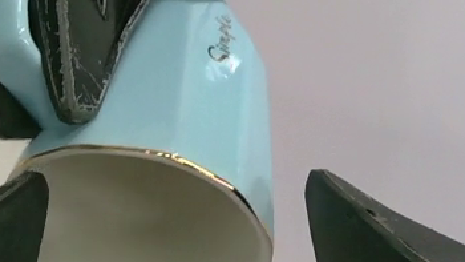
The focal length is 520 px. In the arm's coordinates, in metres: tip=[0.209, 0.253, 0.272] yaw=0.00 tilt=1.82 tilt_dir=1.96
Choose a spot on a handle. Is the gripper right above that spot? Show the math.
Handle: at (8, 52)
Spot straight below the gripper: (174, 181)
Error right in the image ~ -0.055 m
Error up in the image ~ 0.004 m
Image right, in the arm's axes = (cos(yaw), sin(yaw)) = (cos(0.00), sin(0.00)) = (1.000, 0.000)
Image up, in the arm's axes = (-sin(yaw), cos(yaw)) = (0.000, 1.000)
Move = error right * image right + error up * image up = -0.055 * (1.000, 0.000) + 0.004 * (0.000, 1.000) = (-0.055, 0.004) m
Target = tip + move = (0.209, 0.253) + (-0.055, 0.004) = (0.154, 0.257) m
Length of the move = sqrt((-0.055)**2 + 0.004**2) = 0.055 m
Lined up (within 0.02 m)? 0.055 >= 0.02, so no
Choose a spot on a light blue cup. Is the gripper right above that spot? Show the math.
Light blue cup: at (158, 226)
Spot straight below the gripper: (174, 181)
Error right in the image ~ 0.018 m, after correcting for the viewing angle (in raw pixels, the point is left of the landing spot)
Error up in the image ~ 0.013 m, after correcting for the viewing angle (in raw pixels, the point is below the landing spot)
Image right, in the arm's axes = (cos(yaw), sin(yaw)) = (cos(0.00), sin(0.00)) = (1.000, 0.000)
Image up, in the arm's axes = (-sin(yaw), cos(yaw)) = (0.000, 1.000)
Move = error right * image right + error up * image up = 0.018 * (1.000, 0.000) + 0.013 * (0.000, 1.000) = (0.018, 0.013) m
Target = tip + move = (0.209, 0.253) + (0.018, 0.013) = (0.227, 0.266) m
Length of the move = sqrt(0.018**2 + 0.013**2) = 0.022 m
Lined up (within 0.02 m)? 0.022 >= 0.02, so no
